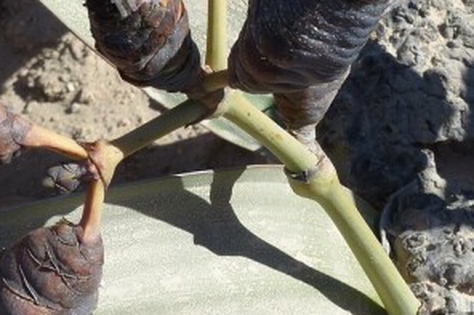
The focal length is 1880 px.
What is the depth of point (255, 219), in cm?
49.2
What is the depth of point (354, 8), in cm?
37.6
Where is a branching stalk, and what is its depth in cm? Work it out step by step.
Pixel: (330, 202)
Opposite edges: (236, 91), (417, 312)
Size in pixels = √((417 - 236)² + (312 - 91)²) = 286 px
Actual size ≈ 7.0 cm
Depth = focal length · actual size / size in pixels = 1880 · 7.0 / 286 = 46.0 cm
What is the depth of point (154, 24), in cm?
37.9
